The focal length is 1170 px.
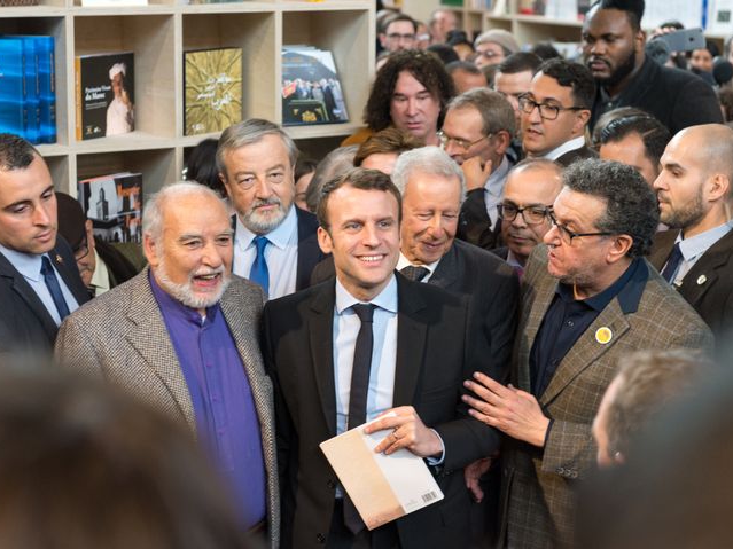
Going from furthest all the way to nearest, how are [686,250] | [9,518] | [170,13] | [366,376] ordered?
1. [170,13]
2. [686,250]
3. [366,376]
4. [9,518]

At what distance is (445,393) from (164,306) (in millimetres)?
741

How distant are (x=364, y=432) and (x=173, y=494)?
2.11 metres

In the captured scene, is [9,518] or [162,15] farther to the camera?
[162,15]

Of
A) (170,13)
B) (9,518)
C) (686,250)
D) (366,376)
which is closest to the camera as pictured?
(9,518)

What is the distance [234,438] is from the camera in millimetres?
2899

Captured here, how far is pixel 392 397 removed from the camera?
2.88m

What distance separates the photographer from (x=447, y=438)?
2.86 metres

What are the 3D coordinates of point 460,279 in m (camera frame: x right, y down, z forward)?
(0.27, 0.01, 3.32)

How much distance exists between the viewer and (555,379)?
2968 mm

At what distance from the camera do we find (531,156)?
196 inches

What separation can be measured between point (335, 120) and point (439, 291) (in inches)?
102

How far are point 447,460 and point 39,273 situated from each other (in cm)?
126

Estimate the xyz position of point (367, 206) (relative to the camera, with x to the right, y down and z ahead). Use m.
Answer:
(0.00, -0.17, 3.02)

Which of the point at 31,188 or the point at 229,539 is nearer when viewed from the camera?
the point at 229,539

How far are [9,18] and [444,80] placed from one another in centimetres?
198

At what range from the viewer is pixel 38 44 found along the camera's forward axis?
4402 millimetres

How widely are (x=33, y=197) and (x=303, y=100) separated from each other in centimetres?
223

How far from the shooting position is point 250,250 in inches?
154

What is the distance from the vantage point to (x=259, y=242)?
3.89 meters

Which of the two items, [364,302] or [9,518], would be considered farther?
[364,302]

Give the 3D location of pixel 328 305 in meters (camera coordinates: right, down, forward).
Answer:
(-0.10, 0.08, 2.96)

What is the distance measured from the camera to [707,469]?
638 millimetres
